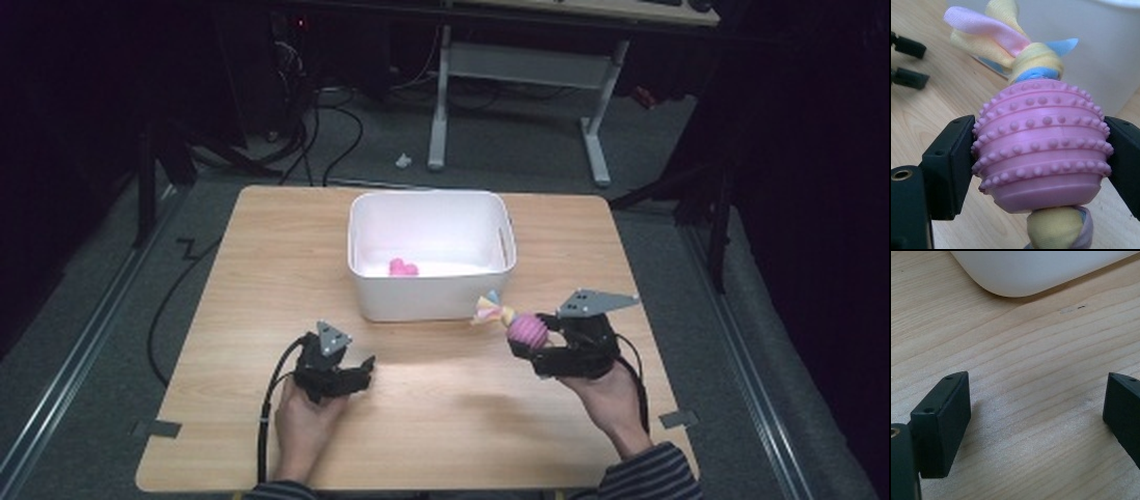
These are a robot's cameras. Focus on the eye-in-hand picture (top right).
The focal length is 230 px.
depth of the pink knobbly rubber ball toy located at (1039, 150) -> 72 mm.
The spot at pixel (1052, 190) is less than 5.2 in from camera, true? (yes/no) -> Yes.
